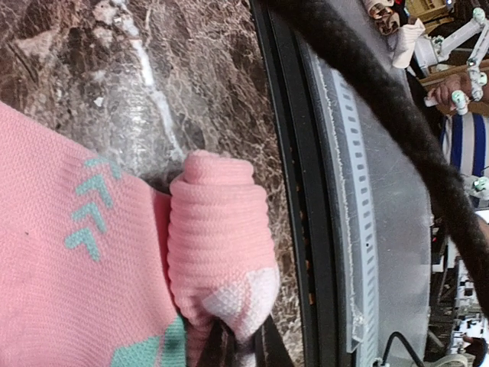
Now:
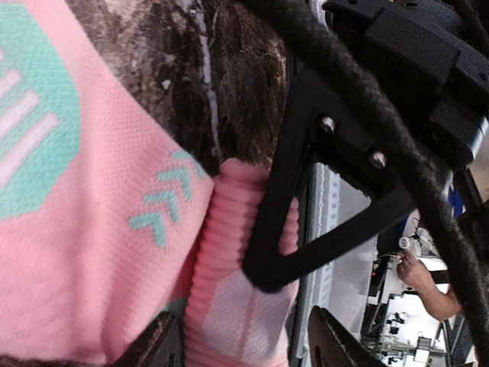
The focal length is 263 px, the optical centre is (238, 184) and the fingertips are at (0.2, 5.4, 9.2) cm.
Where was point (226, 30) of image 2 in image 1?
[165, 24]
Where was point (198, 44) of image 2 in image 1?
[130, 50]
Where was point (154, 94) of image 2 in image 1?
[87, 115]
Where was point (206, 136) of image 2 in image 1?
[160, 140]
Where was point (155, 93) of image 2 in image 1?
[88, 114]
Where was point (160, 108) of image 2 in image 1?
[96, 127]
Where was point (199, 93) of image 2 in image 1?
[142, 98]
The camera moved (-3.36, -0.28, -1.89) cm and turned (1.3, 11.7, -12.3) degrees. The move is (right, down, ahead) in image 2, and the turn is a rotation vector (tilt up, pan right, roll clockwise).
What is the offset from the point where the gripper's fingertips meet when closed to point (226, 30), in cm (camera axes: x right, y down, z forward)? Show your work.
In image 1: (165, 24)
Lens distortion: significant, but it mostly cancels in the depth
Corrected for the turn = (165, 24) rotated by (-1.3, -11.7, 12.3) degrees = (143, 3)
Disparity in x = 143 - 226 = -83 px
Pixels from centre = 143 - 238 = -95 px
Depth = (focal length · move right - pixels from centre · move ahead) / disparity = (263 · (-3.36) - (-95) · (-1.89)) / (-83) = (-883.68 - 179.55) / (-83) = -1063.23 / (-83) = 12.8 cm
Right of the camera ≈ -0.6 cm
Down from the camera ≈ -8.5 cm
Offset = (right, down, depth) - fingertips = (-0.6, -8.5, 12.8) - (0.2, 5.4, 9.2) = (-0.8, -13.9, 3.6) cm
If I closed now, would that point be between the fingertips? no
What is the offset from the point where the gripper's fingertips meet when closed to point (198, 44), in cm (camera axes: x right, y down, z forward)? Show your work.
In image 1: (130, 50)
Lens distortion: significant, but it mostly cancels in the depth
Corrected for the turn = (130, 50) rotated by (-1.3, -11.7, 12.3) degrees = (98, 17)
Disparity in x = 98 - 198 = -100 px
Pixels from centre = 98 - 238 = -140 px
Depth = (focal length · move right - pixels from centre · move ahead) / disparity = (263 · (-3.36) - (-140) · (-1.89)) / (-100) = (-883.68 - 264.6) / (-100) = -1148.28 / (-100) = 11.5 cm
Right of the camera ≈ -2.0 cm
Down from the camera ≈ -6.8 cm
Offset = (right, down, depth) - fingertips = (-2.0, -6.8, 11.5) - (0.2, 5.4, 9.2) = (-2.2, -12.2, 2.3) cm
If I closed now, would that point be between the fingertips? no
